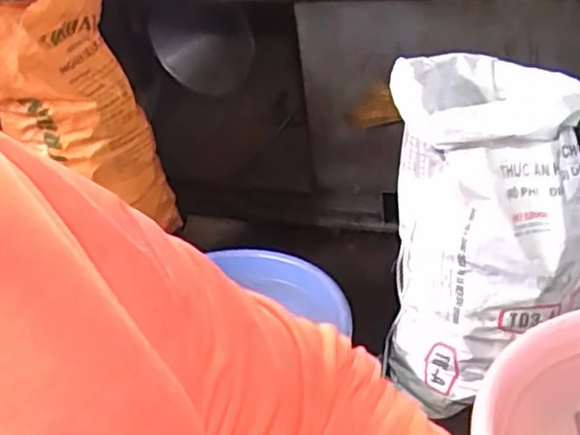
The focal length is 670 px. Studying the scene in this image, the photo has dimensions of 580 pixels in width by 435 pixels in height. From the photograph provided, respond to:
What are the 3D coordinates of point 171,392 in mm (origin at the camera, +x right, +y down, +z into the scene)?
(-40, 59, 238)

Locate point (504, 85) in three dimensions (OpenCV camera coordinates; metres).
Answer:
(0.482, -0.296, 1.452)

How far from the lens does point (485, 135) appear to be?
1.191 meters

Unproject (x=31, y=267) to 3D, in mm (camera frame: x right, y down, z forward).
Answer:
(-77, 14, 208)

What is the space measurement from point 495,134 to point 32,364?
1089 mm

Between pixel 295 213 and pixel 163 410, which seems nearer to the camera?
pixel 163 410

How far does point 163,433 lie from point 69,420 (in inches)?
1.40

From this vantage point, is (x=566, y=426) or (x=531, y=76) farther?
(x=531, y=76)

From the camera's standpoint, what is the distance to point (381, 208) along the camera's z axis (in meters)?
2.042

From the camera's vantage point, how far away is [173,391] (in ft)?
0.785

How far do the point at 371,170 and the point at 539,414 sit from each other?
1269mm

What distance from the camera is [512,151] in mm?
1205

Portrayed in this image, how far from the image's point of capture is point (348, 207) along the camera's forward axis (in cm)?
212.9

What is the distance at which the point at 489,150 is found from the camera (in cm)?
121.1

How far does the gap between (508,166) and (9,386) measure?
1147mm

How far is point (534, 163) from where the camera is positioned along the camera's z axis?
1.205 meters

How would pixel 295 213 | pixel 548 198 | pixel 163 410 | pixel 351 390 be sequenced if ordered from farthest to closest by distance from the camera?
pixel 295 213, pixel 548 198, pixel 351 390, pixel 163 410

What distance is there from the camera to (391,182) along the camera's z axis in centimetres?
195.3

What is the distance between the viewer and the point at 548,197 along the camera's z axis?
3.999ft

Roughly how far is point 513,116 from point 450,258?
30.6cm

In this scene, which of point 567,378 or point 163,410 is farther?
point 567,378

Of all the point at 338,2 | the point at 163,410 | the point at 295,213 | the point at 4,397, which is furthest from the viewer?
the point at 295,213
